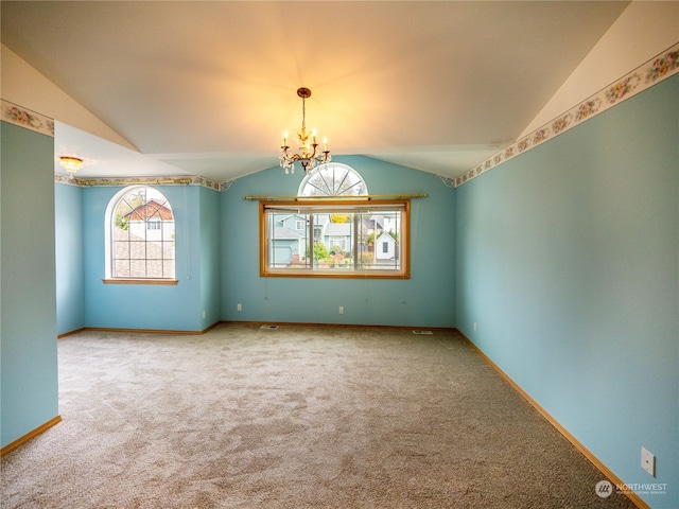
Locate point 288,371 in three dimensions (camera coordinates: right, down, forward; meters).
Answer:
(-0.55, 1.26, 3.33)

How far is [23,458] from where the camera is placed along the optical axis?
6.45 ft

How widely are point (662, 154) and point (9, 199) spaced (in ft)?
12.5

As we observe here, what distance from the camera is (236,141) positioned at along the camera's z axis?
319cm

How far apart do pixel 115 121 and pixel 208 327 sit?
3119 millimetres

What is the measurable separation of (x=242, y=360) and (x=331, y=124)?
279cm

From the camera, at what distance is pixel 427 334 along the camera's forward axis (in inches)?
182

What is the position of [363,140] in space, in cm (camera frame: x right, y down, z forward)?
(24, -116, 314)

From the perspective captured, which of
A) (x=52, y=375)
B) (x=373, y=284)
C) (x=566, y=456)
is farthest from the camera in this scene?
(x=373, y=284)

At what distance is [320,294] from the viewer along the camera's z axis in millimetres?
5055

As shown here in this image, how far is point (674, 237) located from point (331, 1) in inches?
83.0

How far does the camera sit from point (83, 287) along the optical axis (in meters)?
4.81

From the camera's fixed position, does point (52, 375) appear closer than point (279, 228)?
Yes

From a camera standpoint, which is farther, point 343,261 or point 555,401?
point 343,261

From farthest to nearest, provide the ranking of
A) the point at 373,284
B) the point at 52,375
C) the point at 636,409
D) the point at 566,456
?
the point at 373,284
the point at 52,375
the point at 566,456
the point at 636,409

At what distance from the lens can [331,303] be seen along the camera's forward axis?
505cm

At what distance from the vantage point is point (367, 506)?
63.1 inches

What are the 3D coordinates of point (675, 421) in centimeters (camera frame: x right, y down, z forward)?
(158, 79, 146)

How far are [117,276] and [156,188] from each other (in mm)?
1559

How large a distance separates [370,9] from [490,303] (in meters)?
3.09

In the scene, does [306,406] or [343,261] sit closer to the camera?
[306,406]

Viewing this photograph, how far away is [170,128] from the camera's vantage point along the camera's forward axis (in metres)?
2.95

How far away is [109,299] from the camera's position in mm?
4773
